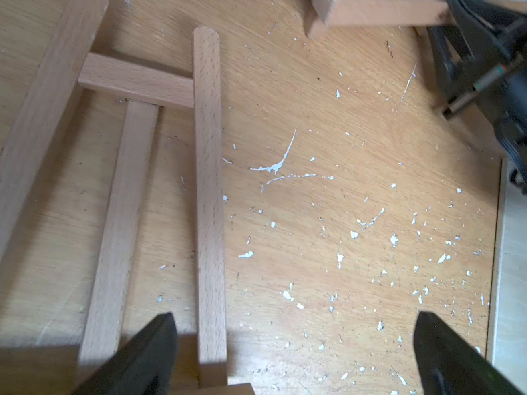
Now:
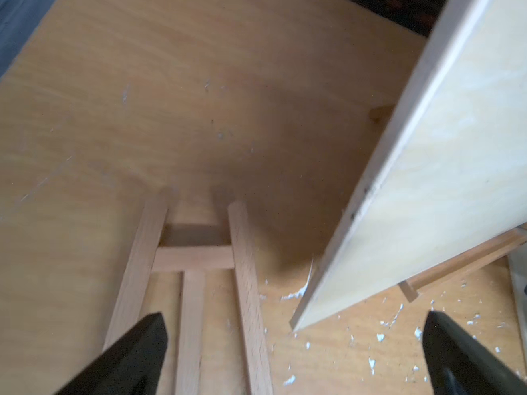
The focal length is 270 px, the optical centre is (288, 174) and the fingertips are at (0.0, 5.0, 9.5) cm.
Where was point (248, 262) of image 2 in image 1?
[213, 106]
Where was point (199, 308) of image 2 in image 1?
[143, 150]
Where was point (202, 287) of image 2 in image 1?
[151, 127]
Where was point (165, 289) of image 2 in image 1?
[103, 121]
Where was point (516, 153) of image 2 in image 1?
out of view
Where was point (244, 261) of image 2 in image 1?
[208, 103]
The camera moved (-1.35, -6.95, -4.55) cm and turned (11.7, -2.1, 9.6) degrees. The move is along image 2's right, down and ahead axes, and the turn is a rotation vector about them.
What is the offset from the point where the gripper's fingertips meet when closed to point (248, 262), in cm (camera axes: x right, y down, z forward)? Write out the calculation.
Match in image 1: (213, 106)
Lens distortion: small, but non-square pixels can throw off triangulation
Estimated depth ≈ 23.9 cm
Right of the camera ≈ -3.6 cm
Down from the camera ≈ 7.3 cm
From the fingertips = (right, down, depth) − fingertips = (-3.6, 7.3, 23.9) − (0.0, 5.0, 9.5) = (-3.6, 2.3, 14.4) cm
Would the fingertips close on that exact spot? no
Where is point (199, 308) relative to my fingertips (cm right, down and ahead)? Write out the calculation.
Match in image 1: (143, 150)
Lens distortion: small, but non-square pixels can throw off triangulation
Estimated depth ≈ 22.8 cm
Right of the camera ≈ -7.6 cm
Down from the camera ≈ 10.6 cm
From the fingertips = (right, down, depth) − fingertips = (-7.6, 10.6, 22.8) − (0.0, 5.0, 9.5) = (-7.6, 5.6, 13.3) cm
Would the fingertips close on that exact spot? no
